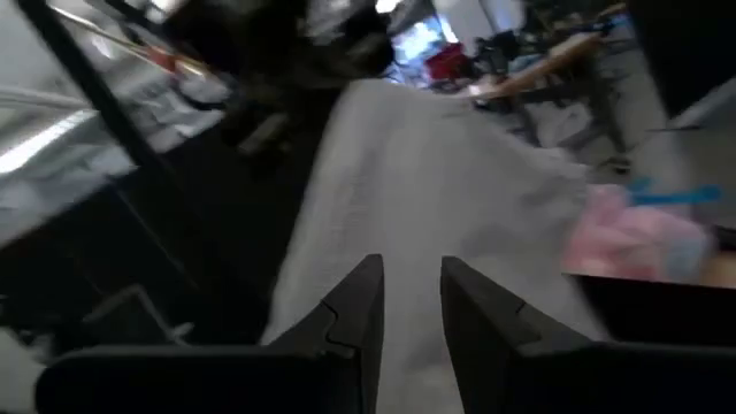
How far does the camera sit from the spot at pixel (457, 340)?
8.6 centimeters
How far does the camera sit from the spot at pixel (503, 294)?
7.7 centimeters
How far does the camera sit from the spot at pixel (474, 392)?
7.7 centimeters
How far does the camera sit from the spot at pixel (465, 267)?
9.5 centimeters
